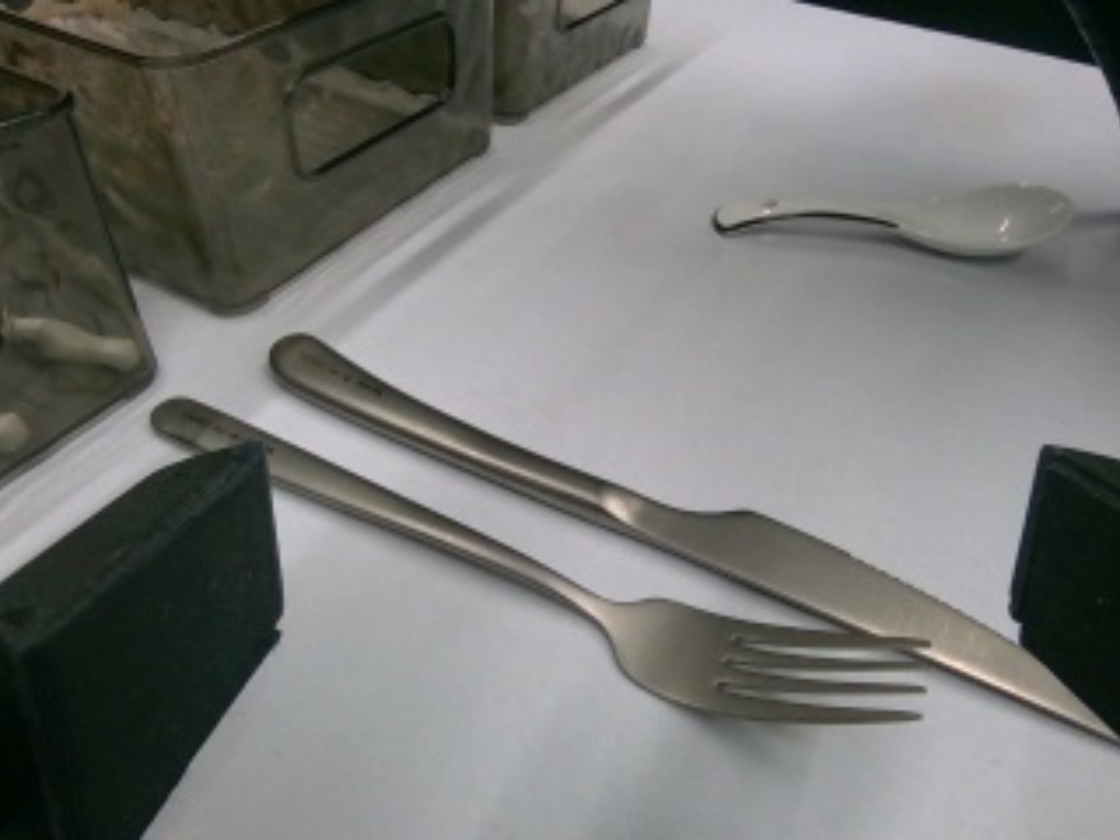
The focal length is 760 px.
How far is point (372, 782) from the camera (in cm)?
14.3
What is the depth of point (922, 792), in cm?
15.1
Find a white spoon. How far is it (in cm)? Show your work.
Pixel: (988, 222)
Opposite edges: (715, 220), (1069, 220)
Span in the image = 1069 - 715 = 354 px
True span ~ 14.1 cm
Distance = focal length * true span / span in the image = 760 * 14.1 / 354 = 30.3 cm
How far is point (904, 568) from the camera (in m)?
0.190
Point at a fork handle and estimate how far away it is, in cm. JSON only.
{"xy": [187, 421], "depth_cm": 19.9}
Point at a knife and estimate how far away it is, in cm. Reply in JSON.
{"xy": [740, 544], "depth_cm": 18.6}
